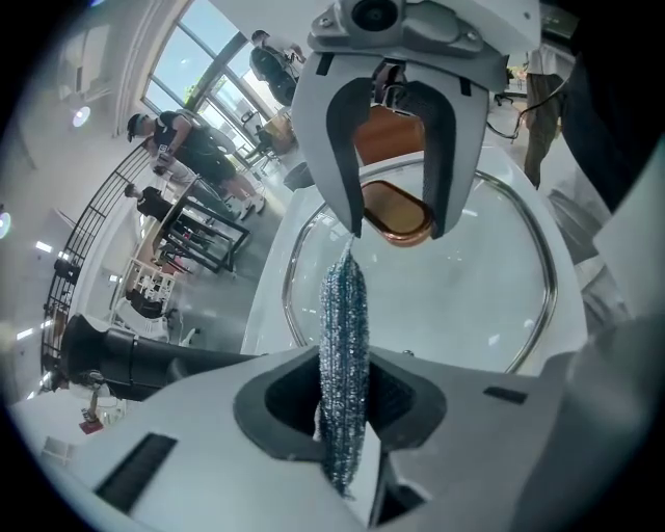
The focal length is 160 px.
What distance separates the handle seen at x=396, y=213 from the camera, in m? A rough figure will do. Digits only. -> 0.10
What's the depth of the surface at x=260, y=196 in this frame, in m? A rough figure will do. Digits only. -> 2.01
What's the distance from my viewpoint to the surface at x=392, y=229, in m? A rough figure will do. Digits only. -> 0.09
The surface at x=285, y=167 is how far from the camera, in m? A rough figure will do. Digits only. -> 2.24
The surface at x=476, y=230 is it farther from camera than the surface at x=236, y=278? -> no
